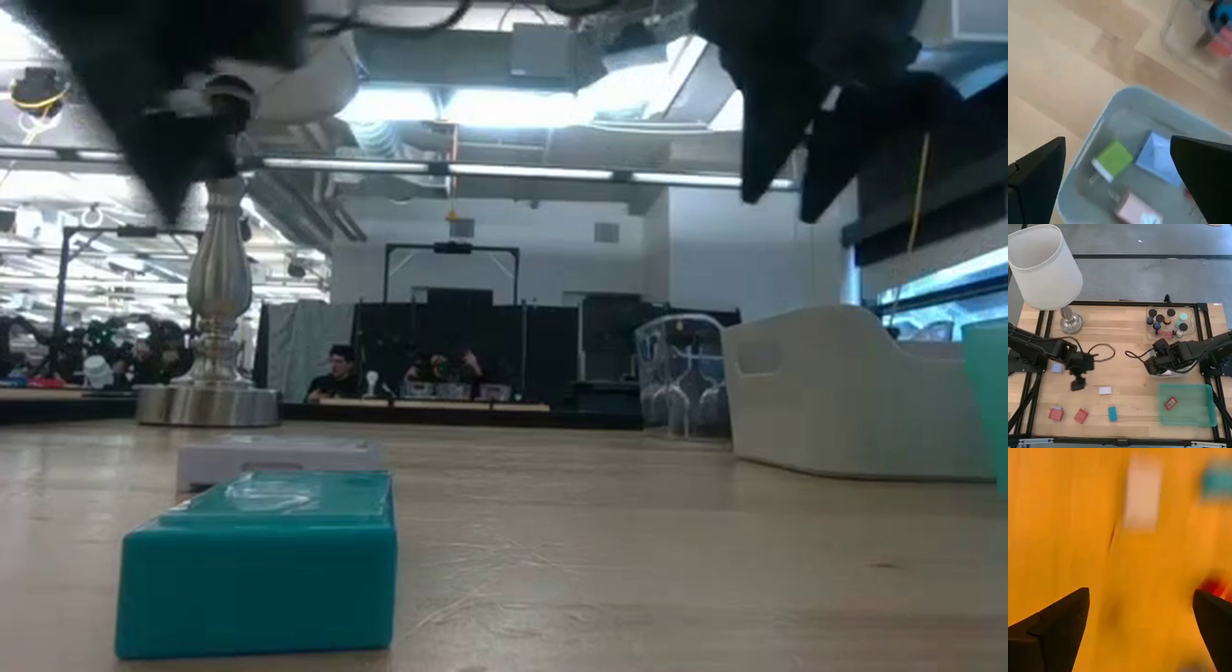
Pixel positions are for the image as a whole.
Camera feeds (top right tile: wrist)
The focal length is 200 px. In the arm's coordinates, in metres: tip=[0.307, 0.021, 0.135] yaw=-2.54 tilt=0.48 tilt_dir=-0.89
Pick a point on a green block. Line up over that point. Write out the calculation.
Green block: at (1112, 158)
Going straight down, the gripper lands at: (1115, 140)
Error right in the image ~ -0.002 m
Error up in the image ~ -0.019 m
Image right, in the arm's axes = (cos(yaw), sin(yaw)) = (cos(-2.54), sin(-2.54)) = (-0.824, -0.566)
Image up, in the arm's axes = (-sin(yaw), cos(yaw)) = (0.566, -0.824)
Move = error right * image right + error up * image up = -0.002 * (-0.824, -0.566) + (-0.019) * (0.566, -0.824) = (-0.009, 0.017) m
New position = tip + move = (0.307, 0.021) + (-0.009, 0.017) = (0.298, 0.038) m
Distance to move = sqrt((-0.009)**2 + 0.017**2) = 0.019 m
Lined up before the move (within 0.02 m)? 0.019 < 0.02, so yes
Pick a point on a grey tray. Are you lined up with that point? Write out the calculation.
Grey tray: at (1102, 133)
Going straight down, the gripper lands at: (1115, 140)
Error right in the image ~ -0.015 m
Error up in the image ~ 0.009 m
Image right, in the arm's axes = (cos(yaw), sin(yaw)) = (cos(-2.54), sin(-2.54)) = (-0.824, -0.566)
Image up, in the arm's axes = (-sin(yaw), cos(yaw)) = (0.566, -0.824)
Move = error right * image right + error up * image up = -0.015 * (-0.824, -0.566) + 0.009 * (0.566, -0.824) = (0.017, 0.001) m
New position = tip + move = (0.307, 0.021) + (0.017, 0.001) = (0.324, 0.022) m
Distance to move = sqrt(0.017**2 + 0.001**2) = 0.017 m
Lined up (within 0.02 m)? 0.017 < 0.02, so yes
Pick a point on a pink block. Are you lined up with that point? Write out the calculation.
Pink block: at (1138, 209)
Going straight down, the gripper lands at: (1115, 140)
Error right in the image ~ 0.023 m
Error up in the image ~ -0.069 m
Image right, in the arm's axes = (cos(yaw), sin(yaw)) = (cos(-2.54), sin(-2.54)) = (-0.824, -0.566)
Image up, in the arm's axes = (-sin(yaw), cos(yaw)) = (0.566, -0.824)
Move = error right * image right + error up * image up = 0.023 * (-0.824, -0.566) + (-0.069) * (0.566, -0.824) = (-0.058, 0.044) m
New position = tip + move = (0.307, 0.021) + (-0.058, 0.044) = (0.249, 0.065) m
Distance to move = sqrt((-0.058)**2 + 0.044**2) = 0.073 m
Lined up (within 0.02 m)? 0.073 >= 0.02, so no
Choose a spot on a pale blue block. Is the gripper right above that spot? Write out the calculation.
Pale blue block: at (1155, 157)
Going straight down, the gripper lands at: (1115, 140)
Error right in the image ~ 0.047 m
Error up in the image ~ -0.019 m
Image right, in the arm's axes = (cos(yaw), sin(yaw)) = (cos(-2.54), sin(-2.54)) = (-0.824, -0.566)
Image up, in the arm's axes = (-sin(yaw), cos(yaw)) = (0.566, -0.824)
Move = error right * image right + error up * image up = 0.047 * (-0.824, -0.566) + (-0.019) * (0.566, -0.824) = (-0.049, -0.011) m
New position = tip + move = (0.307, 0.021) + (-0.049, -0.011) = (0.258, 0.010) m
Distance to move = sqrt((-0.049)**2 + (-0.011)**2) = 0.050 m
Lined up (within 0.02 m)? 0.050 >= 0.02, so no
